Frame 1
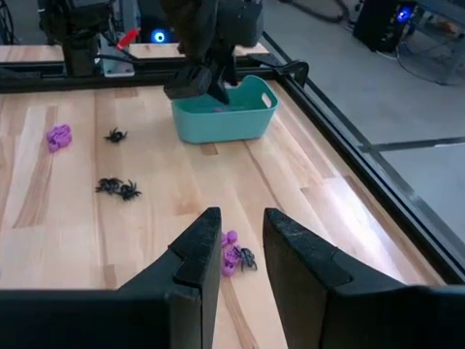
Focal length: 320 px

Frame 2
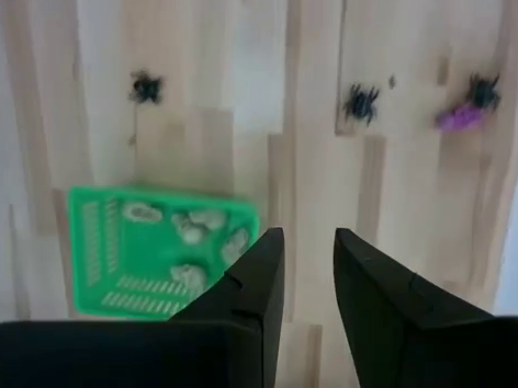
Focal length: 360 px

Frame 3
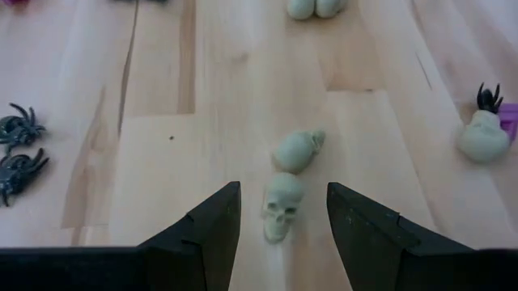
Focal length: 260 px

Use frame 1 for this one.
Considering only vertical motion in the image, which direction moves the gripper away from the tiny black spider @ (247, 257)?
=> up
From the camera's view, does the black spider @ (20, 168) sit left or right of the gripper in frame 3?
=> left
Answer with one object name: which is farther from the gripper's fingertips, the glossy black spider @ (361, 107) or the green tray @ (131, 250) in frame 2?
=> green tray
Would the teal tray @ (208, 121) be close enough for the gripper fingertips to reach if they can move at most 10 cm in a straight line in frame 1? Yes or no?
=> No.
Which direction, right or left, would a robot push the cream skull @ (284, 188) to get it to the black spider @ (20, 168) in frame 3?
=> left
